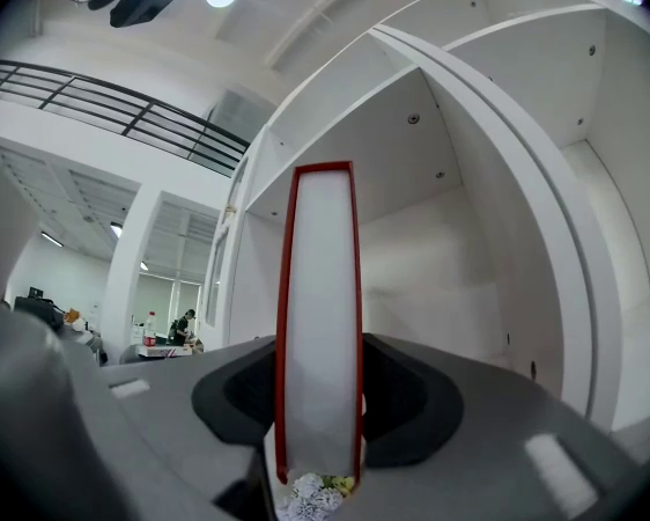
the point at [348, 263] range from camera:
9 centimetres.
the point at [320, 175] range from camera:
10 centimetres.
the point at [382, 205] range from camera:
35 centimetres.
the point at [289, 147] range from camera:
52 centimetres.
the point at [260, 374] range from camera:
7 centimetres.
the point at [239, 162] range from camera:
59 centimetres.
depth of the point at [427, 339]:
27 centimetres.
